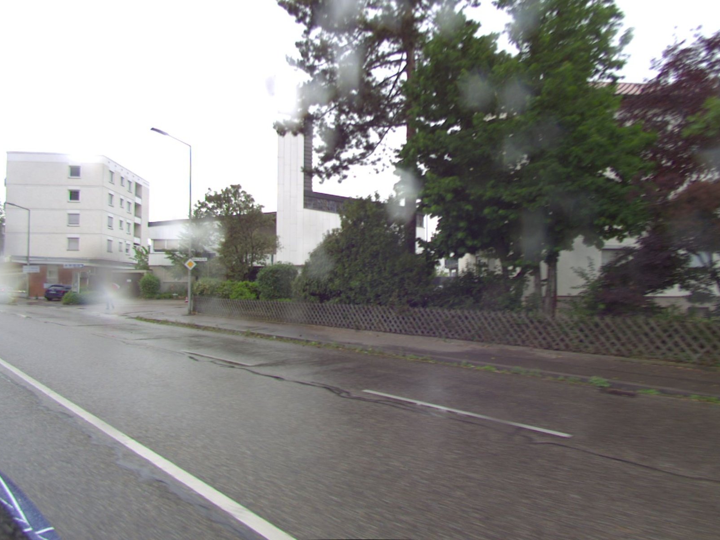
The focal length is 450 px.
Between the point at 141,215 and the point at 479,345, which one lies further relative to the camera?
the point at 141,215

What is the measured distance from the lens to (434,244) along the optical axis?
46.2ft

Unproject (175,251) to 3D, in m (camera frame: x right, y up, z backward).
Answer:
(-16.95, 1.68, -41.41)

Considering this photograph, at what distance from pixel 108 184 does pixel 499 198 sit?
184ft

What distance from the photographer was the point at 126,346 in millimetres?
11073

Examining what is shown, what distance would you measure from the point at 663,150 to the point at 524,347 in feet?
24.3

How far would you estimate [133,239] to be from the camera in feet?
204

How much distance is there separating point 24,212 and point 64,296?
82.4ft

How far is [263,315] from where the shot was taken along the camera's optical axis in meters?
18.5

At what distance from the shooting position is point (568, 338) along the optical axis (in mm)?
9844

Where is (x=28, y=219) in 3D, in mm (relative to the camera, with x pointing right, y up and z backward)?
(-38530, 5706, -52543)

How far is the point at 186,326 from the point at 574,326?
45.7 ft

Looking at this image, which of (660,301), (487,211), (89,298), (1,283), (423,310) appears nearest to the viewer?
(660,301)

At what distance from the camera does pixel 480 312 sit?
11256mm

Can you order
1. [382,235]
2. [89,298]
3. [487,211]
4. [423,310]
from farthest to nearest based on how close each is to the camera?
[89,298] → [382,235] → [423,310] → [487,211]

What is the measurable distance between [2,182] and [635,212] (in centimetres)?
6469

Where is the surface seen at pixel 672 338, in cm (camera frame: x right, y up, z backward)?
(593, -127, -847)

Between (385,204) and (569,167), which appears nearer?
(569,167)

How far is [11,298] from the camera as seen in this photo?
39.9 meters

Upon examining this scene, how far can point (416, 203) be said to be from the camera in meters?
12.4

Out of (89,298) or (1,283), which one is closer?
(89,298)

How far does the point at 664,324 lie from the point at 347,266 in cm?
860

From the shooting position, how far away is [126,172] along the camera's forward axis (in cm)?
5962
